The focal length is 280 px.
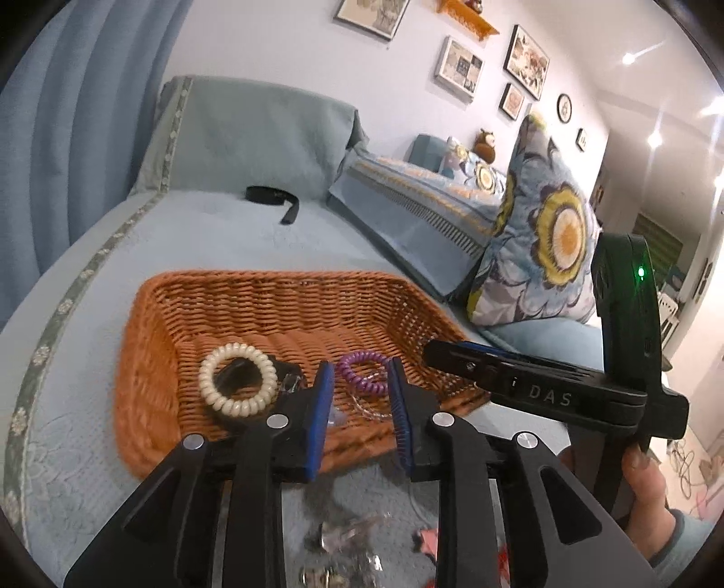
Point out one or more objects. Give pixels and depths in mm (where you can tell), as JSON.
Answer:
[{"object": "black strap", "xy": [271, 198], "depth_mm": 833}, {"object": "purple coil band", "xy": [365, 371]}, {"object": "wicker basket", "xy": [290, 311], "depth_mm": 279}, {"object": "cream coil band", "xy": [238, 380]}, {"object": "pale blue bedspread", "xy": [218, 236], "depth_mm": 475}]

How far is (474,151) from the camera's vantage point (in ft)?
4.624

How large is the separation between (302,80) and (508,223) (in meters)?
1.070

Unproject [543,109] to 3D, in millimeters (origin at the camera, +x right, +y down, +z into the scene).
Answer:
(1396, -1461, 1415)

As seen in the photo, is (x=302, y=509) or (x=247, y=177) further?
(x=247, y=177)

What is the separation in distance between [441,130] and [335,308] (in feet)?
4.729

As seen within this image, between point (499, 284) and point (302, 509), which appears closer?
point (302, 509)

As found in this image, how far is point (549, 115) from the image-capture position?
146.5 centimetres

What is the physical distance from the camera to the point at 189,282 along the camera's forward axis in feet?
0.715

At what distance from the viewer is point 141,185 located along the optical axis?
2.205ft

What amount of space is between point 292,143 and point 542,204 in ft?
2.871

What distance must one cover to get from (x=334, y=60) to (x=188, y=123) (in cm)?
68.3

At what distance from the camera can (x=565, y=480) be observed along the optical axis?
45 mm

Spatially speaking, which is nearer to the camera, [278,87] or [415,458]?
[415,458]

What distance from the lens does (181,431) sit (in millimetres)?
149

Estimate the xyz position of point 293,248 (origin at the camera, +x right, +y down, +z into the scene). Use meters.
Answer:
(-0.130, -0.097, 0.518)

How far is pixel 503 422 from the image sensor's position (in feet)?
0.879

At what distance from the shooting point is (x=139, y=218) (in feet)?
1.525
